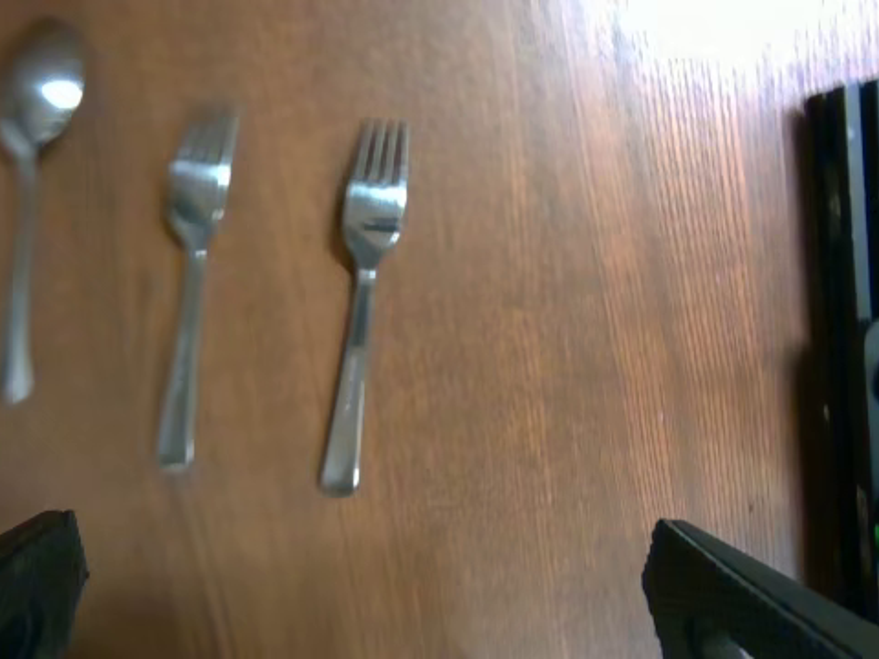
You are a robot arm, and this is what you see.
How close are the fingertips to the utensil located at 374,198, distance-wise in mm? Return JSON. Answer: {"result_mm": 208}
